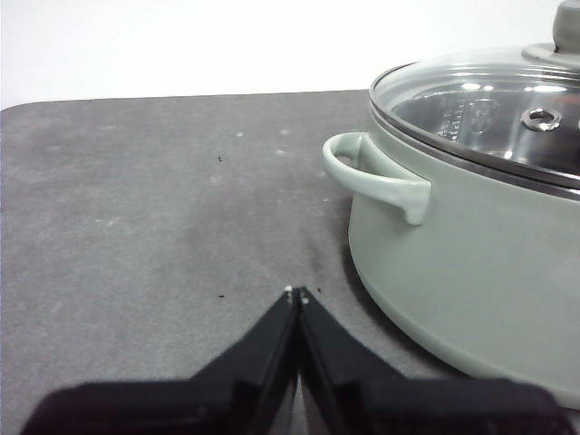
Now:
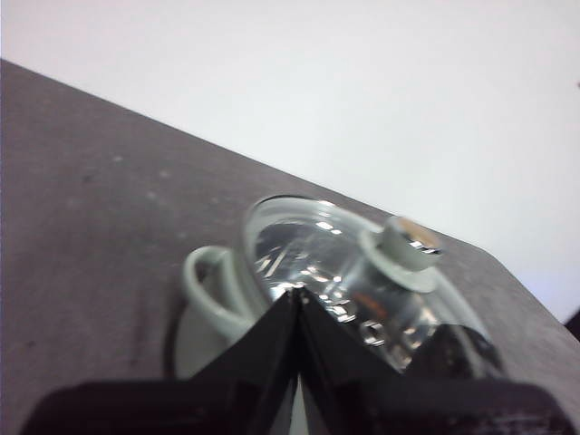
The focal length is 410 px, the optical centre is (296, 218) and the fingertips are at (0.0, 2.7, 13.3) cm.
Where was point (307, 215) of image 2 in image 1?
[444, 82]
